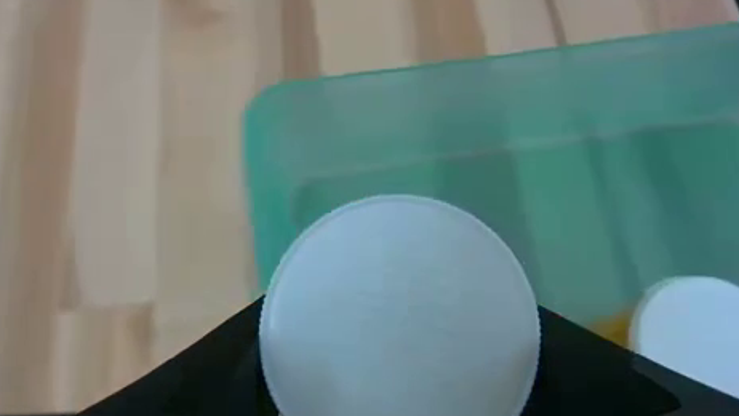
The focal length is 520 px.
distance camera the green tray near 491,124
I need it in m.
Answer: 0.266 m
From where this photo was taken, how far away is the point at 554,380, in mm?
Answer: 79 mm
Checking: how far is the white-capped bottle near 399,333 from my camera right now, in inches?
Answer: 3.2 in
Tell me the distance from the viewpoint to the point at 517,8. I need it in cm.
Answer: 29.5 cm
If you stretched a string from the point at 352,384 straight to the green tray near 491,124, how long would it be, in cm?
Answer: 20.7 cm
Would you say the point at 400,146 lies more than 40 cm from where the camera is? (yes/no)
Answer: no
